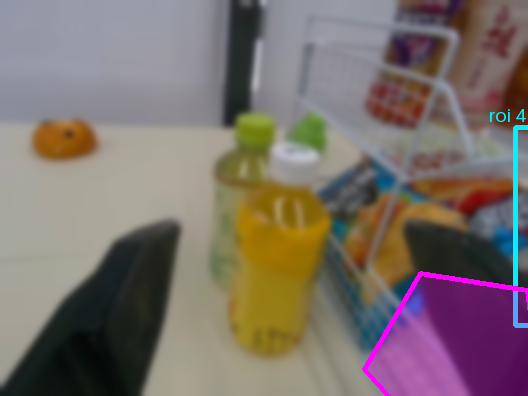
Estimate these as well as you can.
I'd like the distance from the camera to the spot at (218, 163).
approx. 26.3 cm
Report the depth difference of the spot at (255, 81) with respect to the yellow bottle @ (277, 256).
approx. 54.4 cm
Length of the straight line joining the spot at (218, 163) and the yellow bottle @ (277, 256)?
approx. 9.8 cm
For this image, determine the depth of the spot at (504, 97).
approx. 28.8 cm
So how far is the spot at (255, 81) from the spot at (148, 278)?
approx. 73.6 cm
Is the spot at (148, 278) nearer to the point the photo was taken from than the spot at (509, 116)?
yep
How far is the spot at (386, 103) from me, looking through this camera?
approx. 28.3 cm
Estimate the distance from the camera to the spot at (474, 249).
approx. 7.2 cm
